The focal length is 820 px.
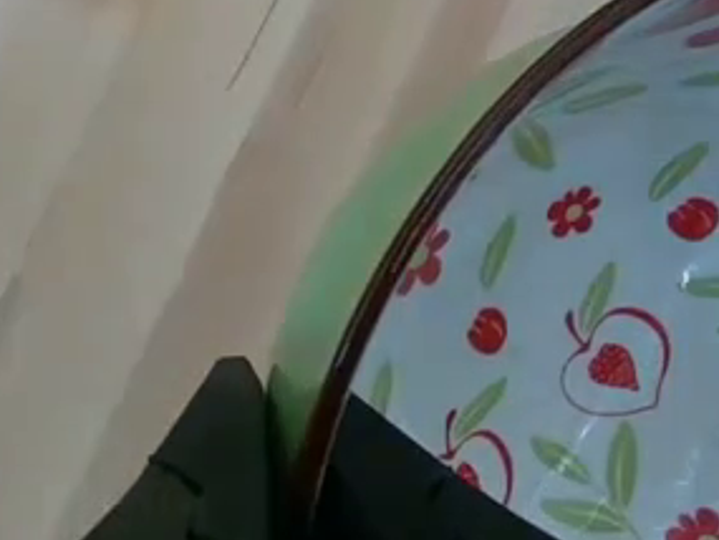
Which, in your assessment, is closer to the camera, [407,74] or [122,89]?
[122,89]

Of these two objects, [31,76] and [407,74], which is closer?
[31,76]

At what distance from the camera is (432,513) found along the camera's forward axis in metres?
0.070

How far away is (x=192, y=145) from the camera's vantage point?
233mm

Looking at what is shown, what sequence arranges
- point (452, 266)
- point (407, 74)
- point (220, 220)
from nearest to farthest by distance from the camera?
point (452, 266) → point (220, 220) → point (407, 74)

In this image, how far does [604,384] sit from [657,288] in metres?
0.019

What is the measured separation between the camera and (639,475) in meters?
0.158

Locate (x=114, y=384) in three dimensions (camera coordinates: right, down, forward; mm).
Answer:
(-73, 34, 235)

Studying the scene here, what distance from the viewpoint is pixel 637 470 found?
6.20 inches

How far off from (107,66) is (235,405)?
0.495 ft

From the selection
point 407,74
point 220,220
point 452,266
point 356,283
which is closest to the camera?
point 356,283

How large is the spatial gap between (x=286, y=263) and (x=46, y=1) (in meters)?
0.110

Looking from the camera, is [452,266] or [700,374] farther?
[700,374]

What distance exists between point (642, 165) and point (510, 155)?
2.4 cm

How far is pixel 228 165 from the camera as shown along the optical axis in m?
0.242

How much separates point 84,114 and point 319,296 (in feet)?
0.472

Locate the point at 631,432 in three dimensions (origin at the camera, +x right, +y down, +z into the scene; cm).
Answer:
(4.8, 2.9, 15.7)

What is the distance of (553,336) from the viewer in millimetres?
150

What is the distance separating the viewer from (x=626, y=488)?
0.517 ft

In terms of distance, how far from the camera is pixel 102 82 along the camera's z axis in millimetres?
212

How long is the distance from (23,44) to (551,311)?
0.143 m

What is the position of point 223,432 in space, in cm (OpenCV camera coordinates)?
(-1.4, 1.7, 8.2)

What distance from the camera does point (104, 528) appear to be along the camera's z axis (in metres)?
0.063
